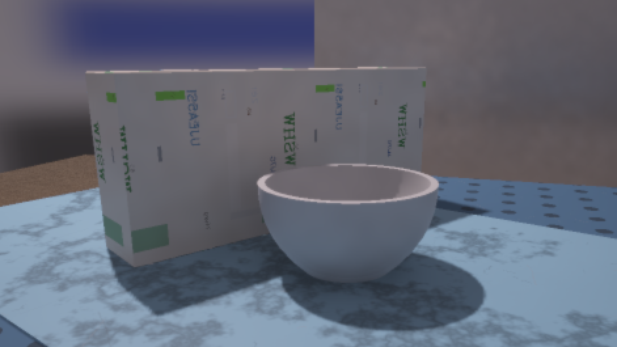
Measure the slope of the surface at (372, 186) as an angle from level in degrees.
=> 80
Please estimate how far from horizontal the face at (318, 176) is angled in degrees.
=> 86
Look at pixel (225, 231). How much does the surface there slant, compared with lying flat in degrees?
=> 90
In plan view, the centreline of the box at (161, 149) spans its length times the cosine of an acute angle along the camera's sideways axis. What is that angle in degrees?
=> 40
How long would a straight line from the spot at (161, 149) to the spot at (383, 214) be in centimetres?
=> 12.6
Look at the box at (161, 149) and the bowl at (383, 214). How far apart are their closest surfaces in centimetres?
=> 2.5
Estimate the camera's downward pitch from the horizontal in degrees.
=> 12
